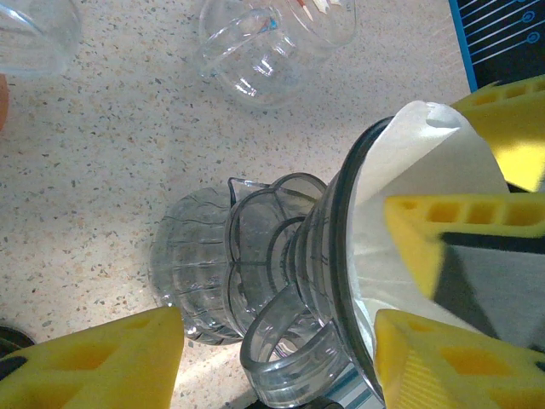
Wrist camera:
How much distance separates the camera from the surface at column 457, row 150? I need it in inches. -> 5.1 inches
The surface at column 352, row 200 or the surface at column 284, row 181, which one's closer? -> The surface at column 352, row 200
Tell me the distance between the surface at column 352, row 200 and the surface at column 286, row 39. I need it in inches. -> 7.0 inches
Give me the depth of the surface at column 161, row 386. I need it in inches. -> 3.1 inches
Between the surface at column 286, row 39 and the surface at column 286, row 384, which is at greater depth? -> The surface at column 286, row 39
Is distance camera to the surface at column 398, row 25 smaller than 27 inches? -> Yes
